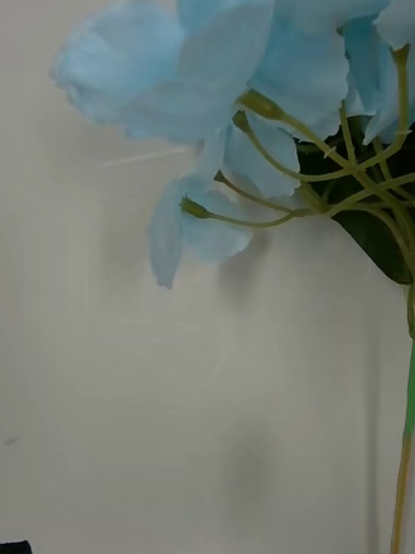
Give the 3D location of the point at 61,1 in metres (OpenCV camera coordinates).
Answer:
(-0.050, -0.094, 0.178)

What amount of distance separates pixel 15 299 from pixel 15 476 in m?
0.073

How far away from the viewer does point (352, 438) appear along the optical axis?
17.1cm

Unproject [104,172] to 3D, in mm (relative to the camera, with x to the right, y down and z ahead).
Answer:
(-36, -37, 181)

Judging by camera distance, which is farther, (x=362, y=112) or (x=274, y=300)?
(x=274, y=300)

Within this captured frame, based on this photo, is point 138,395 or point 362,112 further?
point 138,395

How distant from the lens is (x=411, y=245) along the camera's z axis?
141 millimetres

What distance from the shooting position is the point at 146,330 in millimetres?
183

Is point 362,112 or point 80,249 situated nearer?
point 362,112

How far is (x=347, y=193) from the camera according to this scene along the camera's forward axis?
0.149 metres

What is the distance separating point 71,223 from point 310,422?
113mm

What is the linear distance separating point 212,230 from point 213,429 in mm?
75

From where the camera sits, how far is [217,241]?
0.158 m

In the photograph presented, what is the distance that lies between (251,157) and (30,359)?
0.116 meters

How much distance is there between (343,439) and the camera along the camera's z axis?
172 millimetres

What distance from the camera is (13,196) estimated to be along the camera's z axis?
0.621 feet

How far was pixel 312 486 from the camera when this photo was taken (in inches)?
6.92

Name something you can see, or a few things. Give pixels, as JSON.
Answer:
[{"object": "blue flower", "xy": [308, 48]}]
